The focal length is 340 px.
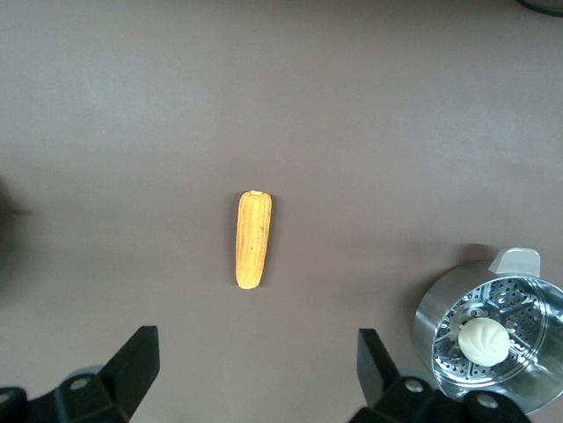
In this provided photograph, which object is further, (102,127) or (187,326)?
(187,326)

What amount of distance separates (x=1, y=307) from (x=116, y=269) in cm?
21.1

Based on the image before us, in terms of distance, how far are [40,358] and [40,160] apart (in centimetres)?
34.3

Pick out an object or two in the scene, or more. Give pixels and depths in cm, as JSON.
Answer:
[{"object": "steamer pot", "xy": [440, 307], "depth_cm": 52.5}]

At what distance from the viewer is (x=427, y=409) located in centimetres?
9.6

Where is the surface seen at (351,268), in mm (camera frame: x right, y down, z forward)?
(114, 93, 572)

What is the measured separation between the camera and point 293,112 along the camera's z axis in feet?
1.738

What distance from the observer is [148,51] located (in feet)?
1.681

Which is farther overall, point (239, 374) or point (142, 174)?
point (239, 374)

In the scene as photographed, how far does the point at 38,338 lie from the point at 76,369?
8.4 centimetres

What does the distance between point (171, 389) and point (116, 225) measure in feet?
1.006

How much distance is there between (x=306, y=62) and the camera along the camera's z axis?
518 millimetres

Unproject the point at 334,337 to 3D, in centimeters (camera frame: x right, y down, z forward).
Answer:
(8.9, 21.7, 59.1)

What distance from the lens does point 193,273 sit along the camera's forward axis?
57.0 cm

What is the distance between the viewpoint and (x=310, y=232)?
1.840ft

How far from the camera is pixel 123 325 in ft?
1.911

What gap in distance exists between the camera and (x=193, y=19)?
1.660 ft
